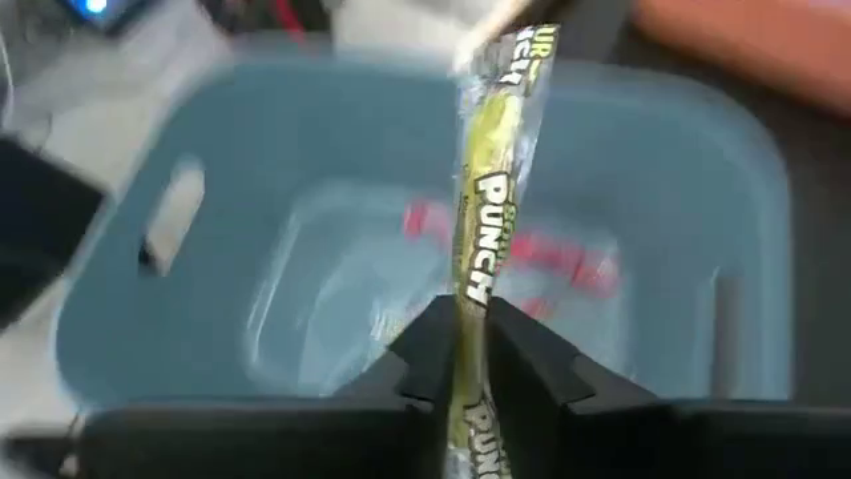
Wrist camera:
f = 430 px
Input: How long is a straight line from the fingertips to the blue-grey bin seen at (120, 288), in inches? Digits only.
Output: 7.4
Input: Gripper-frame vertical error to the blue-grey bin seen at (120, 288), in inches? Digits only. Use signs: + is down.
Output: 1.4
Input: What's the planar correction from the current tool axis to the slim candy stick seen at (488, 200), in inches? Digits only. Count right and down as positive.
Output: (0.1, -1.2)
